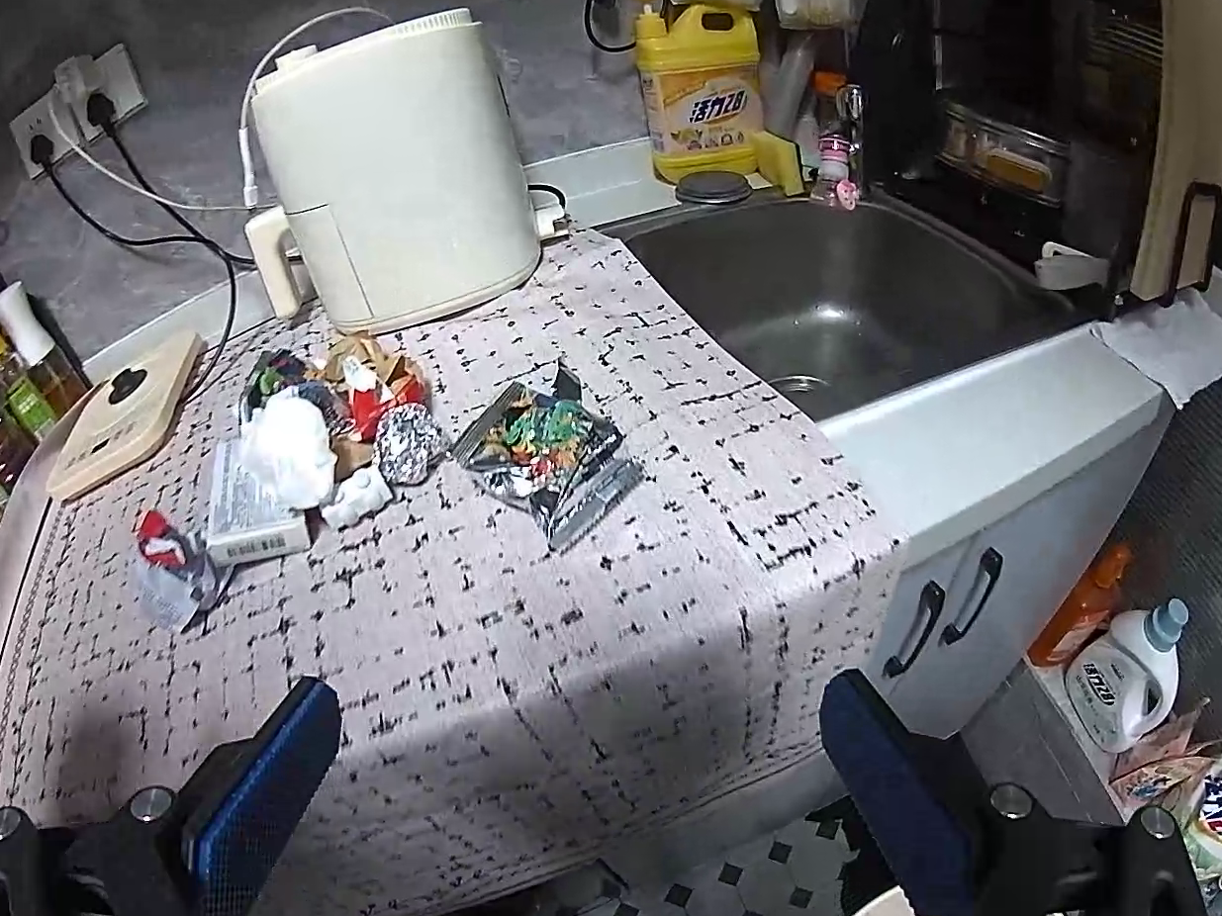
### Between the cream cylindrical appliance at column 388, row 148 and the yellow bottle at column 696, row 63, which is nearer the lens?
The cream cylindrical appliance, by the look of it.

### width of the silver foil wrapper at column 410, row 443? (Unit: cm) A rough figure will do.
Best guess: 4 centimeters.

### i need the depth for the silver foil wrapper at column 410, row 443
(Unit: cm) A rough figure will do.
Maybe 35 centimeters.

